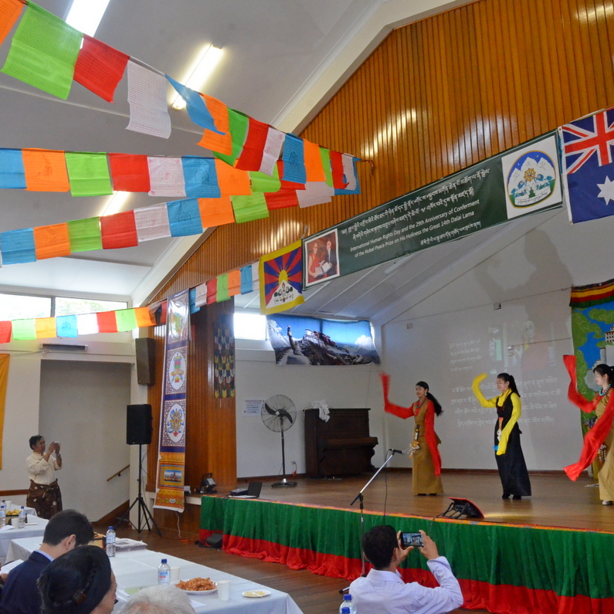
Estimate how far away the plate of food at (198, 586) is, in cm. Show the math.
Edges: (176, 586), (216, 584)
Real size ≈ 19.2 cm
Size in the image = √((216 - 176)² + (586 - 584)²) = 40 px
Focal length ≈ 640 px
Depth = focal length × real size / size in the image = 640 × 19.2 / 40 = 307.2 cm
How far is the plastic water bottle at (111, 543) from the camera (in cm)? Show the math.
Edges: (110, 526), (111, 557)
Real size ≈ 20.8 cm
Size in the image = √((111 - 110)² + (557 - 526)²) = 31 px
Depth = focal length × real size / size in the image = 640 × 20.8 / 31 = 429.4 cm
